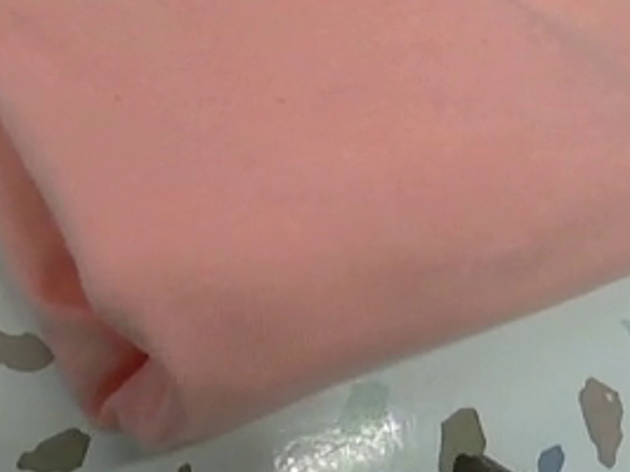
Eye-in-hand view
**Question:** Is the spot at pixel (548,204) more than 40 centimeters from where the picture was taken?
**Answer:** Nope

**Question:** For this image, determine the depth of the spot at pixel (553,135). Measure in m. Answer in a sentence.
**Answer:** From where the picture was taken, the spot at pixel (553,135) is about 0.175 meters away.

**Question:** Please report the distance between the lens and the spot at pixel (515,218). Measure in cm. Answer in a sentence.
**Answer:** From the lens, the spot at pixel (515,218) is about 16.7 centimeters away.

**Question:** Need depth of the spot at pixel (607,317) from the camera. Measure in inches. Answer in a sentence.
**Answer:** From where the picture was taken, the spot at pixel (607,317) is about 8.7 inches away.

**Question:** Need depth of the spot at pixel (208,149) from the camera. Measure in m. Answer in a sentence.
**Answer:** From the viewpoint of this photo, the spot at pixel (208,149) is 0.150 meters away.

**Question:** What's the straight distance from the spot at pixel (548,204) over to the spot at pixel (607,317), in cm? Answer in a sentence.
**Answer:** In the real scene, the spot at pixel (548,204) and the spot at pixel (607,317) are separated by 6.2 centimeters, point to point.

